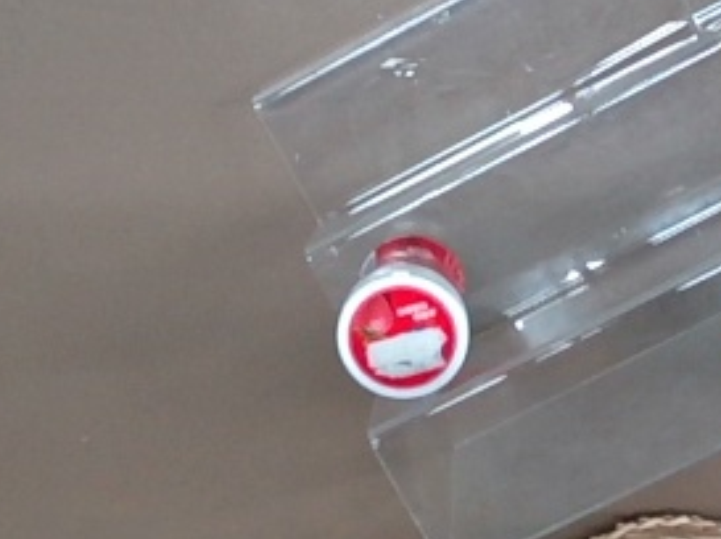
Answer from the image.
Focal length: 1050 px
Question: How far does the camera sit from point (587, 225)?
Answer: Roughly 0.577 m from the viewpoint.

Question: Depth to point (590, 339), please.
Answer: Roughly 0.564 m.

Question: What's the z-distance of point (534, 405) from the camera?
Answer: It's 0.556 m away.

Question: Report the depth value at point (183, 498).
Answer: It's about 0.641 m away.

